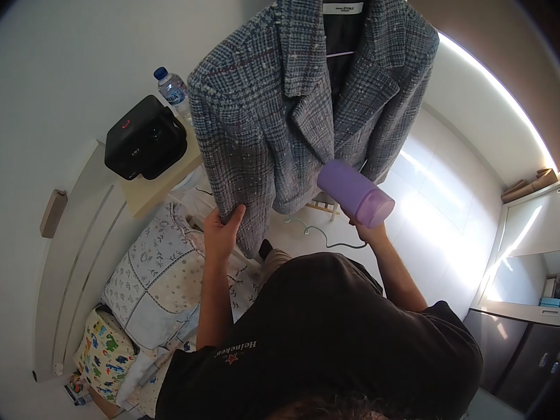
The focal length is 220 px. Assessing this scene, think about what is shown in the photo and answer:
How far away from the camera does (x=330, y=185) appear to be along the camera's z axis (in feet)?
1.48

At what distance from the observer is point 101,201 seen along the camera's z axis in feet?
1.88

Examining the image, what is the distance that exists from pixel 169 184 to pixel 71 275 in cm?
64.6

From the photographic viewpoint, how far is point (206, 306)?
1.316 feet

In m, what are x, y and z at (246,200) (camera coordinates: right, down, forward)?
(-0.067, -0.019, 0.425)

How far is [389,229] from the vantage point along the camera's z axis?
1379mm

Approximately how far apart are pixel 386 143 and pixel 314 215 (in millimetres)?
1081

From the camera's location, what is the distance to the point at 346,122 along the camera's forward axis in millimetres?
368

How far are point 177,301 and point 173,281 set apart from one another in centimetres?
8.9

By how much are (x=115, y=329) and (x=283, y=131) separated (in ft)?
3.65

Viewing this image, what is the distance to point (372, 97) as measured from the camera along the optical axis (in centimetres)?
29.4

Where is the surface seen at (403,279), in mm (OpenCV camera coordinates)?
(261, 140, 379)

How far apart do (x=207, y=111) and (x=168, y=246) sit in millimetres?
687

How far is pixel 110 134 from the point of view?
1.391 ft

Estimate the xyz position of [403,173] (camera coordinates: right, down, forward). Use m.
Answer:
(0.969, -0.291, 1.467)

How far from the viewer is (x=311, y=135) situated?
13.38 inches

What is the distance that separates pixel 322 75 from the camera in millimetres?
221

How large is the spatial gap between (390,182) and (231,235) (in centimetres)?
136.9
